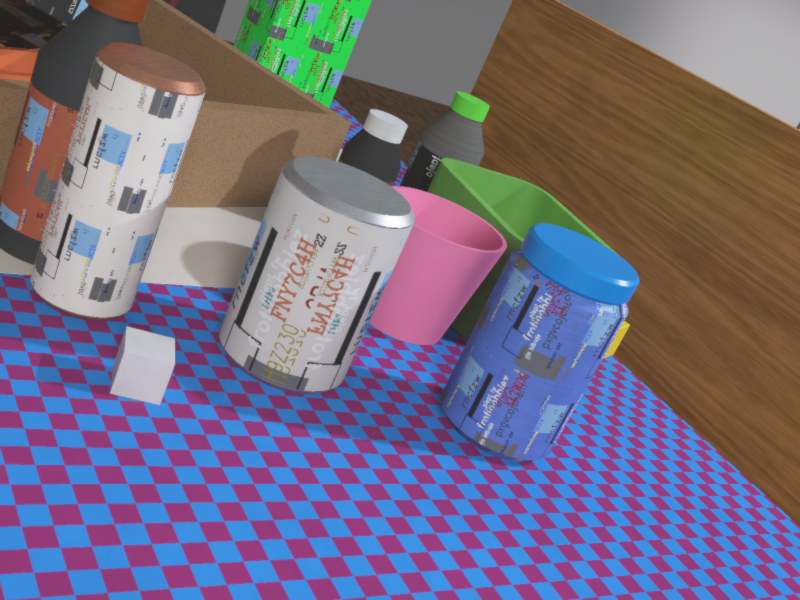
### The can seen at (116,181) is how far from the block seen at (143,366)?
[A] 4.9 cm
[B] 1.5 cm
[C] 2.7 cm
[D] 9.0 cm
[D]

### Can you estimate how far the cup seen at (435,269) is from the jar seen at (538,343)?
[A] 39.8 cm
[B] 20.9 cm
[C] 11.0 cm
[C]

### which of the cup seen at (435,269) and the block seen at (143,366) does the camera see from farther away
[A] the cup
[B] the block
[A]

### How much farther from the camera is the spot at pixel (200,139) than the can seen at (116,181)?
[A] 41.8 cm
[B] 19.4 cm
[B]

